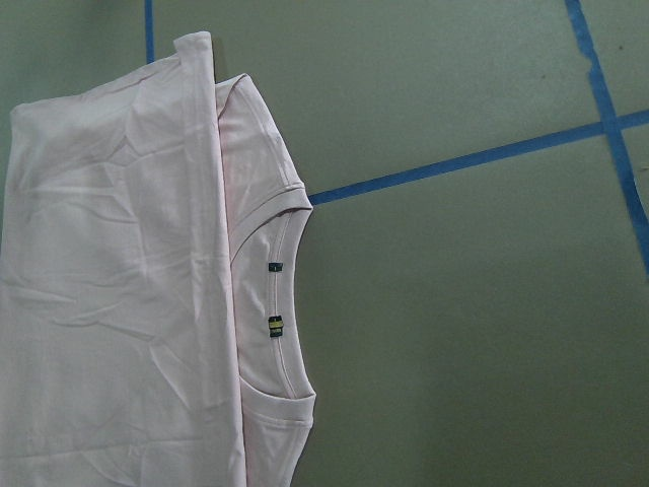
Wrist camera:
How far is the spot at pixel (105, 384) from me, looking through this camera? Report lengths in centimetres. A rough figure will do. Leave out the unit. 44
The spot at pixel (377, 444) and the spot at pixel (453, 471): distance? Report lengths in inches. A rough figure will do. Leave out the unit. 2
